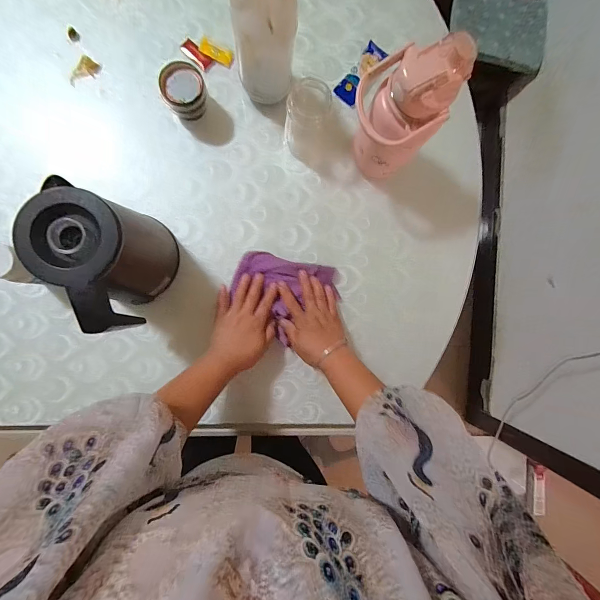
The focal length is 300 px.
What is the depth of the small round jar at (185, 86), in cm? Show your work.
Edges: (183, 60), (183, 120)
True span ≈ 9.7 cm
Span in pixels = 120 − 60 = 60 px
Depth = focal length × true span ÷ span in pixels = 300 × 9.7 ÷ 60 = 48.5 cm
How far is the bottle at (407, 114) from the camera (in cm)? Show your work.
Edges: (473, 38), (356, 165)
True span ≈ 24.5 cm
Span in pixels = √((473 − 356)² + (165 − 38)²) = 173 px
Depth = focal length × true span ÷ span in pixels = 300 × 24.5 ÷ 173 = 42.5 cm
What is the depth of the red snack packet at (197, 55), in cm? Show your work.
Edges: (182, 42), (210, 69)
True span ≈ 6.6 cm
Span in pixels = √((210 − 182)² + (69 − 42)²) = 39 px
Depth = focal length × true span ÷ span in pixels = 300 × 6.6 ÷ 39 = 50.8 cm
